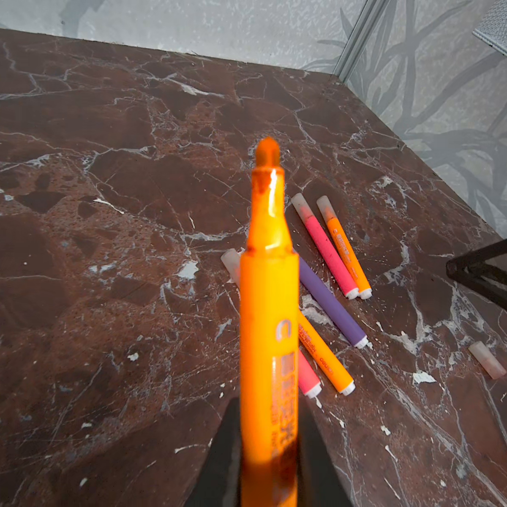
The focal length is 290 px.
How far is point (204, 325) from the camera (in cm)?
22.5
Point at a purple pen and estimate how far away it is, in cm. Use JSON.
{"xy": [349, 328], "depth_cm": 26.3}
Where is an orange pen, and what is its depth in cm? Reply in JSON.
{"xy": [270, 261], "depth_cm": 6.2}
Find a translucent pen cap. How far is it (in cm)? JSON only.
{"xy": [323, 203], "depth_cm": 36.1}
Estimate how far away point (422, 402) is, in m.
0.259
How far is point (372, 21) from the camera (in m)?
0.667
